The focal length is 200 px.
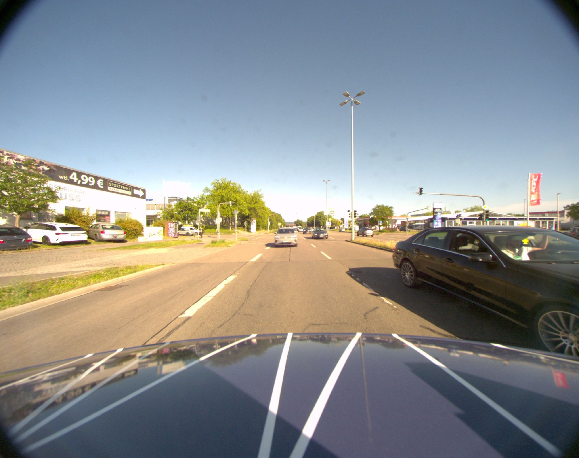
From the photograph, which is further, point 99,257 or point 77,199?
point 77,199

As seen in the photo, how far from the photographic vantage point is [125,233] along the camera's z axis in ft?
55.3

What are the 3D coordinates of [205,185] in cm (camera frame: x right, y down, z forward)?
(-2738, -1457, 6560)

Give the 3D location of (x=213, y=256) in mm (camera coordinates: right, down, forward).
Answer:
(-4835, 1600, 12776)

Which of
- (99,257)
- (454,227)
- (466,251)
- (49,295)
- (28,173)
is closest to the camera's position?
(466,251)

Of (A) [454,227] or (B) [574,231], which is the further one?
(A) [454,227]

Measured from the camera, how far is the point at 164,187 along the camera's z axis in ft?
191

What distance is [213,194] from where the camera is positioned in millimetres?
67007

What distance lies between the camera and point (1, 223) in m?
13.6

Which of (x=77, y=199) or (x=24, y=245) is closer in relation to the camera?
(x=24, y=245)

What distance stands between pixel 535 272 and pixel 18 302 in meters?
9.90

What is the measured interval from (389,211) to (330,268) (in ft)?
204

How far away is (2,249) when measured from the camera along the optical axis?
10.1m

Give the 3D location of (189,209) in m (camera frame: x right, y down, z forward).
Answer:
(-26.33, -5.53, 52.73)

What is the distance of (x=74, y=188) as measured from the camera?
1811cm

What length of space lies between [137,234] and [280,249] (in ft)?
55.2

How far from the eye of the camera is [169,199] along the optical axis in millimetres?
61257

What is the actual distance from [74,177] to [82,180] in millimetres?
1102

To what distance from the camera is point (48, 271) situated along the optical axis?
7657 millimetres

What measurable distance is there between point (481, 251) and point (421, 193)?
835 inches

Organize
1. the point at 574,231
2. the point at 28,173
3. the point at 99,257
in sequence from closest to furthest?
the point at 99,257
the point at 28,173
the point at 574,231

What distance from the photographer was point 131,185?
80.4ft

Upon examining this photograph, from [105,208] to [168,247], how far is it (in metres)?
11.1
